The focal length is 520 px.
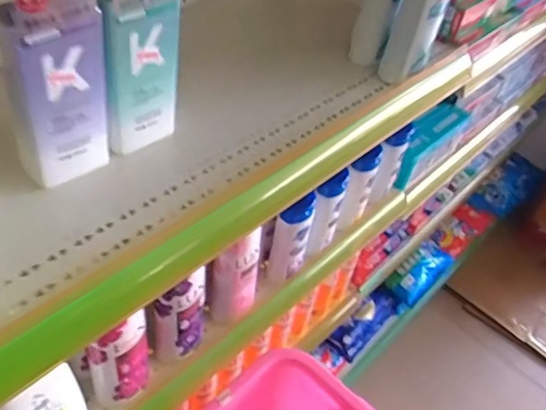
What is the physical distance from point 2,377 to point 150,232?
10.68 inches

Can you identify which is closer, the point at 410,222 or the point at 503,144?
the point at 410,222

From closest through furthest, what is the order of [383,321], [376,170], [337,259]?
[376,170] → [337,259] → [383,321]

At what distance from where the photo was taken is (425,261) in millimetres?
1593

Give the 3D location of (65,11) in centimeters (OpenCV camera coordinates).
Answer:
(-15.8, -14.7, 37.9)

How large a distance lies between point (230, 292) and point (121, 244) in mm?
257

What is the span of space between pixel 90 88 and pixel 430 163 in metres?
0.733

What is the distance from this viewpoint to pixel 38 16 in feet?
1.204

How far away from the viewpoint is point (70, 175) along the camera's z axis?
1.571 ft

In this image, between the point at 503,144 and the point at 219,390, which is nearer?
the point at 219,390

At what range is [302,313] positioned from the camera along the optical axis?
102.5 cm

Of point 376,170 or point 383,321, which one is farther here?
point 383,321

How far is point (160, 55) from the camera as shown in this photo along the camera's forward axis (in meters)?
0.480

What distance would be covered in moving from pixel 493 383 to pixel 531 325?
238mm

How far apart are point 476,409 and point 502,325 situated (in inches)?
11.23

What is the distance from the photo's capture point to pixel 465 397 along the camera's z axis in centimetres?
169.5

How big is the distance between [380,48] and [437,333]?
4.278 ft

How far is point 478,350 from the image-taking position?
5.741 feet

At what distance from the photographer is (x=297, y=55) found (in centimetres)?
78.8

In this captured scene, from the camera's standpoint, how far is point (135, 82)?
476mm

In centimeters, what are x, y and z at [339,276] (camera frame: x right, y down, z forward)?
(12.6, 13.8, 105.6)

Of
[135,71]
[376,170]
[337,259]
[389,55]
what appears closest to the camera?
[135,71]

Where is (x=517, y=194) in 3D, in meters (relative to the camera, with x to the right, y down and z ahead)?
(0.867, -0.044, 1.973)
